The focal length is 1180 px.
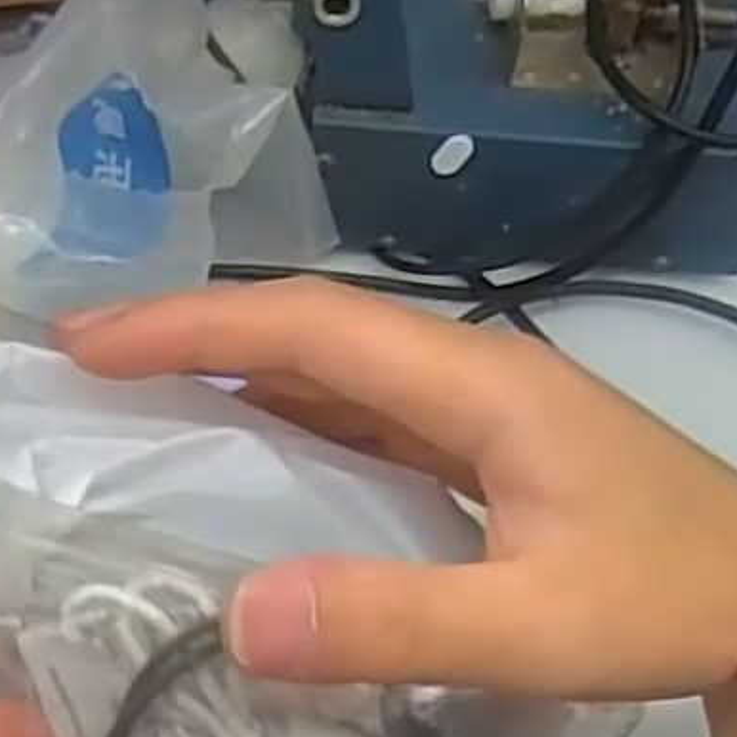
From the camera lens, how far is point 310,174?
0.451 metres

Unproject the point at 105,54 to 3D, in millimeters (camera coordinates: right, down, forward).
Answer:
(-91, -105, 424)

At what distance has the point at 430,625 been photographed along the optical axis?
188 millimetres

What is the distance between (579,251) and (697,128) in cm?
6.1

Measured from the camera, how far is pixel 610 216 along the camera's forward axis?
46.7 centimetres

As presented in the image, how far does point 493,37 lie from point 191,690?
1.085ft

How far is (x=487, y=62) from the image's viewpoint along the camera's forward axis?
468 millimetres

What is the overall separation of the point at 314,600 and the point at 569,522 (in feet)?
0.178

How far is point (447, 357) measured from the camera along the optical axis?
214 mm

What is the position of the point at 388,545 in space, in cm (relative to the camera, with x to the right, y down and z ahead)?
(0.4, 3.5, 22.9)

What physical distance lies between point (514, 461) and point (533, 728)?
5.9cm

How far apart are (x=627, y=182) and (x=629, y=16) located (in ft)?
0.188

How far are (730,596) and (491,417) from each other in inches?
2.22

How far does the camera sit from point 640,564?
0.208m

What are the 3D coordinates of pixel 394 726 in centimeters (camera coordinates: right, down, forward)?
(0.5, 6.8, 21.8)

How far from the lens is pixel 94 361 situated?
223 mm

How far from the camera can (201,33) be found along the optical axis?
1.603ft

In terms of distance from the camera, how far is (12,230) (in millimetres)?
390
